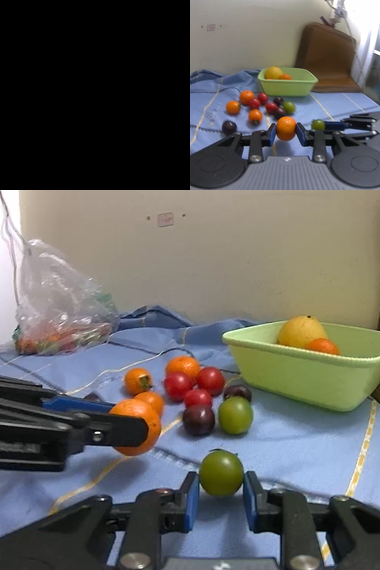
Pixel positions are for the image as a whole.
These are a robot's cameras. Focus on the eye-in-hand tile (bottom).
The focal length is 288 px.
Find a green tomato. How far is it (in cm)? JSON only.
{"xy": [221, 473], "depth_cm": 13.6}
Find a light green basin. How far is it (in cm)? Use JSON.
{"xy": [303, 378], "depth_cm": 24.5}
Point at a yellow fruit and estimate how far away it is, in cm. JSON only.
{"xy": [301, 331], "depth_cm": 32.9}
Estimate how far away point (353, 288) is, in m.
0.331
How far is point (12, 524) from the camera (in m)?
0.150
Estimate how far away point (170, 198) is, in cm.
37.4
